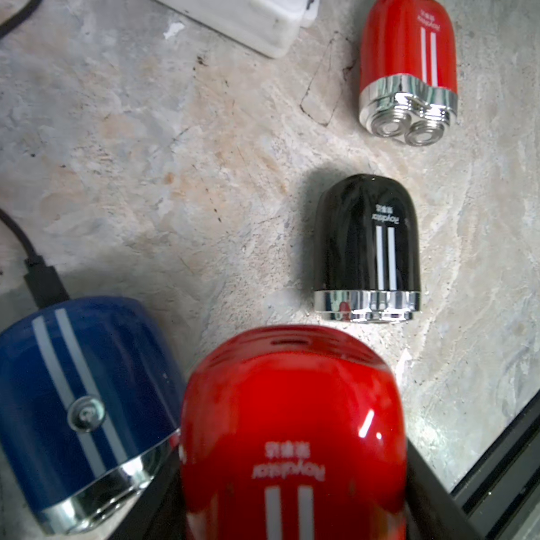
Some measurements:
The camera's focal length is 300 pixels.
> If fog creeps into the image from the top edge, which of the small black shaver at column 366, row 243 or the shiny red electric shaver at column 290, row 402 is swallowed first?
the small black shaver
> Scanning upward from the bottom edge of the image, which of the shiny red electric shaver at column 290, row 402 or the small black shaver at column 366, row 243 do you hit last?
the small black shaver
> A person stands in front of the camera, facing it. Which of their hands, left or right, is farther from the small black shaver at column 366, row 243?
right
